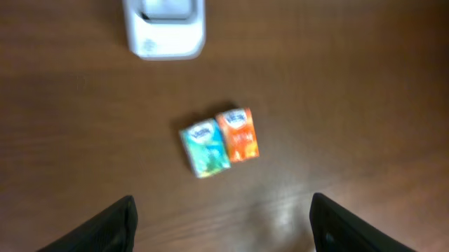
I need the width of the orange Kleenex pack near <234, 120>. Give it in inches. 1.9
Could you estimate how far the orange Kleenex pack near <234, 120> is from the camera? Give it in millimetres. 342
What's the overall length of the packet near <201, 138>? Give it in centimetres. 7.7
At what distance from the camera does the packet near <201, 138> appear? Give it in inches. 12.8
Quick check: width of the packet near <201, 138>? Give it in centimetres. 5.3
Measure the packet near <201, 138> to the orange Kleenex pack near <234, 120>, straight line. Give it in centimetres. 5.8
